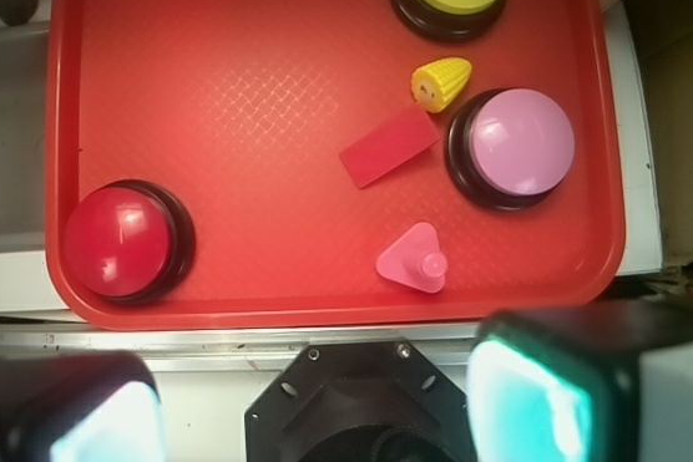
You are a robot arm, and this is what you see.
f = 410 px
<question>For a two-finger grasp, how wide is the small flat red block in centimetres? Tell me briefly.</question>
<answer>Approximately 3.2 cm.</answer>
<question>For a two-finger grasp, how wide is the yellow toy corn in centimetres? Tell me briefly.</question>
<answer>Approximately 4.2 cm.</answer>
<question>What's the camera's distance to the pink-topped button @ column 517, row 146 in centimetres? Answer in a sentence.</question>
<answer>The camera is 26.8 cm from the pink-topped button @ column 517, row 146.</answer>
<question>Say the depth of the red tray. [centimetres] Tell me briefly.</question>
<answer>Roughly 30.6 cm.</answer>
